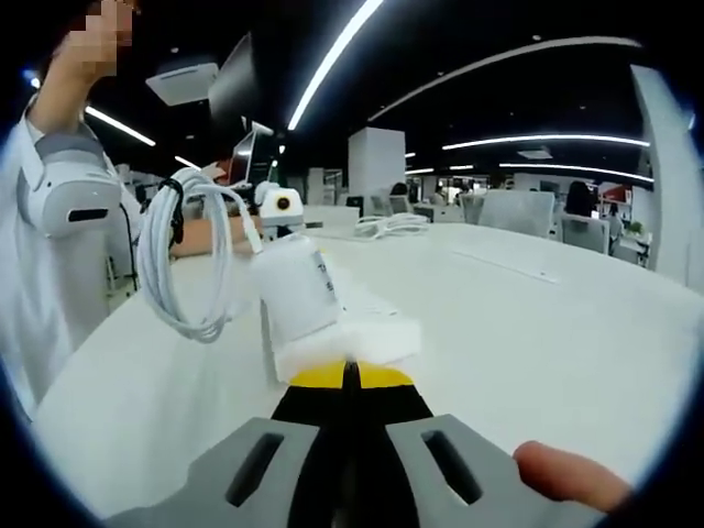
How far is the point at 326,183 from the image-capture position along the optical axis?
5.667 m

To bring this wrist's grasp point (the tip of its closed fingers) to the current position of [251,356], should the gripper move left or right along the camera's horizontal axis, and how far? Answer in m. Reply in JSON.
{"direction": "left", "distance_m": 0.085}

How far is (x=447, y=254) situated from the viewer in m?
0.434

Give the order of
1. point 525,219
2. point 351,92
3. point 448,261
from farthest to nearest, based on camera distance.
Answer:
point 351,92
point 525,219
point 448,261

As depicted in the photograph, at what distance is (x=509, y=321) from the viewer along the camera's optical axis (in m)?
0.181

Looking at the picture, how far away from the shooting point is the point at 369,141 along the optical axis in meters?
4.535

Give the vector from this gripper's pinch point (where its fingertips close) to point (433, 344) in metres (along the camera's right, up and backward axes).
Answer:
(0.052, -0.007, -0.036)

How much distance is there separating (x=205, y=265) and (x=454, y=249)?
532mm

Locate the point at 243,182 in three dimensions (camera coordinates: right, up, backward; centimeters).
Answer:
(-44.6, 33.9, -85.1)

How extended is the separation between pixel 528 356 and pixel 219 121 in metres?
1.497

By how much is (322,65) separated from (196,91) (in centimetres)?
171.1

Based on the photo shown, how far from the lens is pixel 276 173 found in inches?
66.37

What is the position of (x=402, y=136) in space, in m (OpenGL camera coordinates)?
(1.172, 2.959, -4.782)

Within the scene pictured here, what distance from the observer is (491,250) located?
0.469 meters

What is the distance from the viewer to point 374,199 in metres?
4.625

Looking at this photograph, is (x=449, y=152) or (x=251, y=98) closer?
(x=251, y=98)

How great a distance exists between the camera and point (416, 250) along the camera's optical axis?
48.0 centimetres

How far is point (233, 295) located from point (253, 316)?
7.3 cm

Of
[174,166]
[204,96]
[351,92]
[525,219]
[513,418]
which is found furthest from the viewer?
[174,166]

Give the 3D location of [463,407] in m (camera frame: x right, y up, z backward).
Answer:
(0.062, -0.080, -0.101)

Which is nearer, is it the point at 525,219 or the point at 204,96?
the point at 525,219

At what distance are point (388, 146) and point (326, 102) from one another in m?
1.758

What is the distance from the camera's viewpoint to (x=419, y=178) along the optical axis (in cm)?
577.9

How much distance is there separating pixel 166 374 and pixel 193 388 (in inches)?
1.26

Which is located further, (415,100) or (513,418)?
(415,100)

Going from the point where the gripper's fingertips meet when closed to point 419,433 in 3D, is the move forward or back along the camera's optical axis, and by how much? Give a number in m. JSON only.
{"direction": "back", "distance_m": 0.072}

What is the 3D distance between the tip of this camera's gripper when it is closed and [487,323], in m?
0.127
